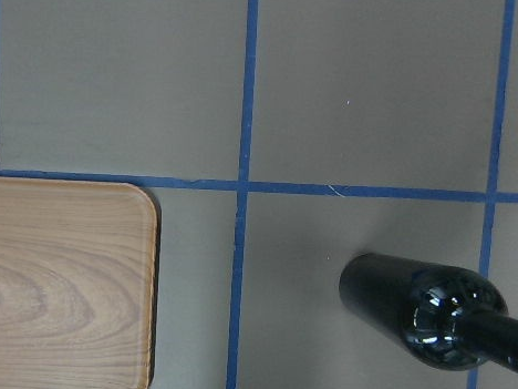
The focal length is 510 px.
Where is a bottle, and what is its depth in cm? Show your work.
Location: (443, 311)
Opposite edges: (431, 364), (448, 266)
Apparent size = sqrt((448 - 431)^2 + (364 - 266)^2) = 99 px
True size: about 6.9 cm
Depth = focal length * true size / apparent size = 510 * 6.9 / 99 = 35.5 cm
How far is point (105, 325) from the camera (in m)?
0.507
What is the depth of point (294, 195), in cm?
50.0
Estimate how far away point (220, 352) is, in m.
0.513
